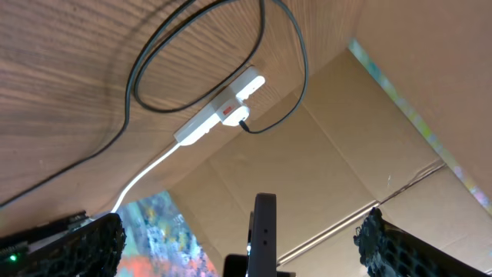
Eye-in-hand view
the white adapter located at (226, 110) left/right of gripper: left
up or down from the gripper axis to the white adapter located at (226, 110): down
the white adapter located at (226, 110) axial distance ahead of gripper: 0.35 m
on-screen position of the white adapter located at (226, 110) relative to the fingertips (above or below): above
